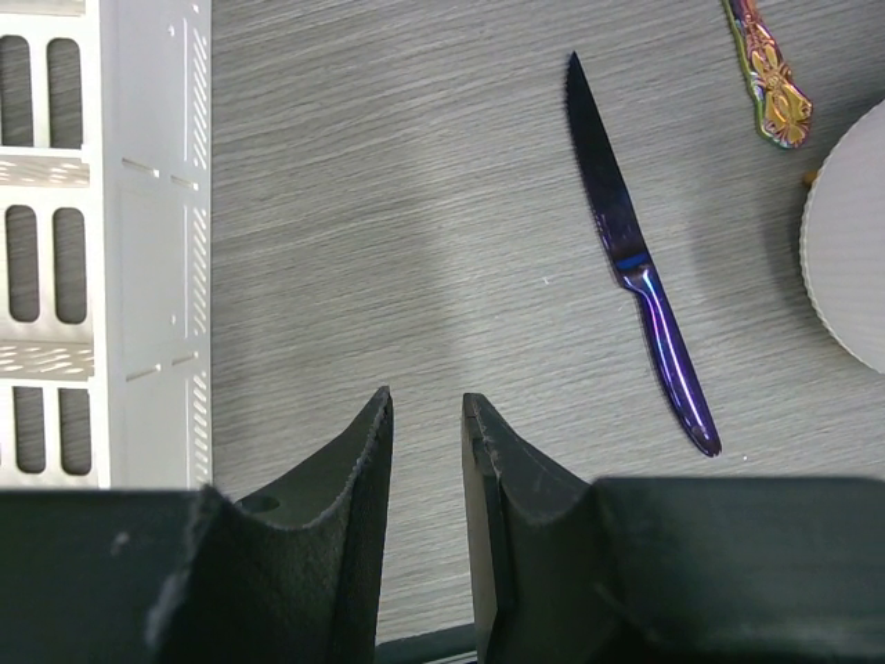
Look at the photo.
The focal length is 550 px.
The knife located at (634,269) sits one hundred sixty-five millimetres from the gripper's fingertips.
